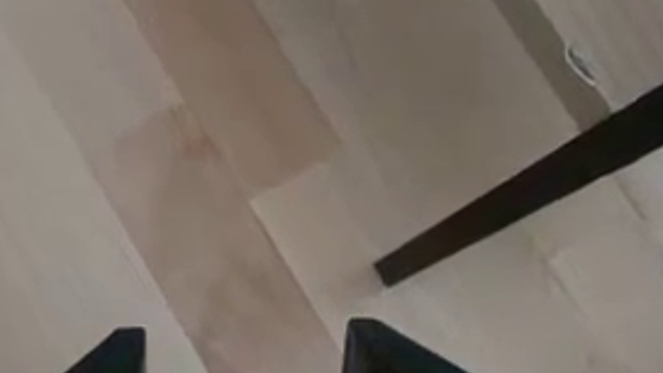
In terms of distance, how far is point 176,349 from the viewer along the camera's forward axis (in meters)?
0.284

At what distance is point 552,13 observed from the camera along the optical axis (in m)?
0.190

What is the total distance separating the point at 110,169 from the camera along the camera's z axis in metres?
0.298

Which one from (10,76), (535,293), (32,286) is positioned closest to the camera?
(32,286)

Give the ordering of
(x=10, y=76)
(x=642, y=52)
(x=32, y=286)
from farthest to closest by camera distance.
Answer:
(x=10, y=76), (x=32, y=286), (x=642, y=52)

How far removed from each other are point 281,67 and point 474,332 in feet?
0.429

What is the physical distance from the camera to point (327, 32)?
344mm

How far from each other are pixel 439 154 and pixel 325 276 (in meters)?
0.073

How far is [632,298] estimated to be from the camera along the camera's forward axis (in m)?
0.344

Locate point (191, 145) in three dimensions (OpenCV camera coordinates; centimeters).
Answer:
(-5.6, -1.7, 31.1)

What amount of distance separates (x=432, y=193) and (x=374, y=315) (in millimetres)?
57

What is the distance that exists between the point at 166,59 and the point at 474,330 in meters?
0.162

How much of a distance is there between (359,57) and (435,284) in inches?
3.91

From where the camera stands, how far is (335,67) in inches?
13.37

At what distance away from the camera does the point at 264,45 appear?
1.095 ft

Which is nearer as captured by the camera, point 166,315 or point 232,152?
point 166,315

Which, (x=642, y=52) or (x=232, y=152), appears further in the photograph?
(x=232, y=152)

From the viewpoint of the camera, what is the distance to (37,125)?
0.967 ft

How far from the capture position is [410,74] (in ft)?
1.144

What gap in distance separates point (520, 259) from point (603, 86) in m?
0.158

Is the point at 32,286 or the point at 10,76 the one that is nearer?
the point at 32,286

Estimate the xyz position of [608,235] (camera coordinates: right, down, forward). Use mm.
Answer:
(110, 21, 350)

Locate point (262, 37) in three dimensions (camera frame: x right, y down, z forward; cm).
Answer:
(-3.0, -6.2, 33.4)
